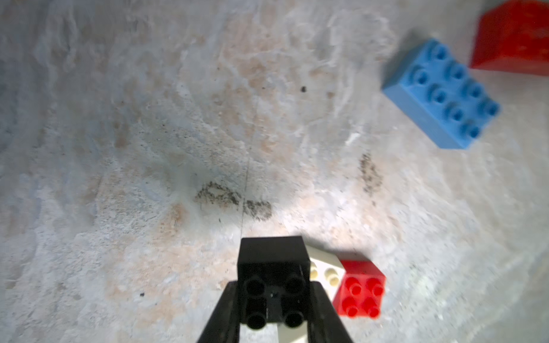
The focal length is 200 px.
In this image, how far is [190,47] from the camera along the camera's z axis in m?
0.133

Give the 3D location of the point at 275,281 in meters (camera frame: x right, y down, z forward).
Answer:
(0.000, 0.043, 0.083)

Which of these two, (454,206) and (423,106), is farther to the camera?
(454,206)

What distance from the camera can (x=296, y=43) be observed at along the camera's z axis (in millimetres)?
137

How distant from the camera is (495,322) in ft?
0.584

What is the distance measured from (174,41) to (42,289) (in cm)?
19.9

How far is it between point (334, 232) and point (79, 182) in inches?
7.45

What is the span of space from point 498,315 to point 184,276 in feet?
0.905

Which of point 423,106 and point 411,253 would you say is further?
point 411,253

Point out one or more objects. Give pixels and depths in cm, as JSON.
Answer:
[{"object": "black square lego brick", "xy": [272, 264], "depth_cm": 8.3}]

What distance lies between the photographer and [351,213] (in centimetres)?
15.4

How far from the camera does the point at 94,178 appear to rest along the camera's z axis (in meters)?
0.140

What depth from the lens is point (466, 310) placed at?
0.174 metres

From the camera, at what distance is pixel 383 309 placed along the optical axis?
166 mm

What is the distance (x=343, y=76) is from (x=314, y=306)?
0.133 meters

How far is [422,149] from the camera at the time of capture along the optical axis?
0.495ft

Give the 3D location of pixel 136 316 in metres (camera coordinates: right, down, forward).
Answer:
(-0.110, 0.109, 0.155)

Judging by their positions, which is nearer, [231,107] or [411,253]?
[231,107]
